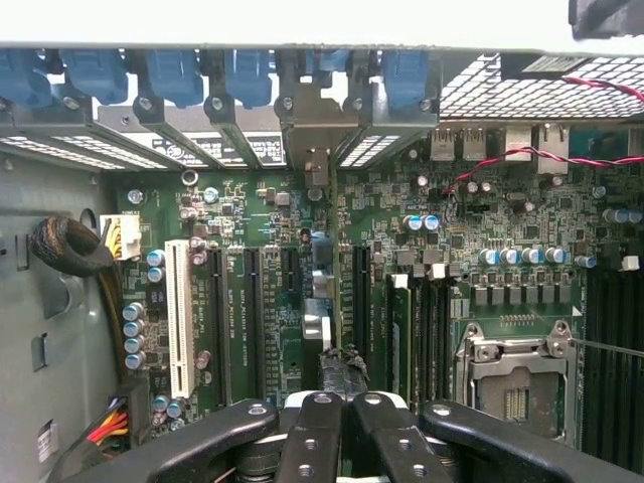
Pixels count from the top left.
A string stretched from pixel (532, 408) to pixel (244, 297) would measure 18.8 cm.
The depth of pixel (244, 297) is 22.8 cm.
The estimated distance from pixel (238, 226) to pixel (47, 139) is 10.8 cm.
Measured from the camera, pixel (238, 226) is 22.5 cm away.
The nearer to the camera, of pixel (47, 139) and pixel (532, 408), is pixel (47, 139).
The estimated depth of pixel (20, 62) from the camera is 9.8 cm.
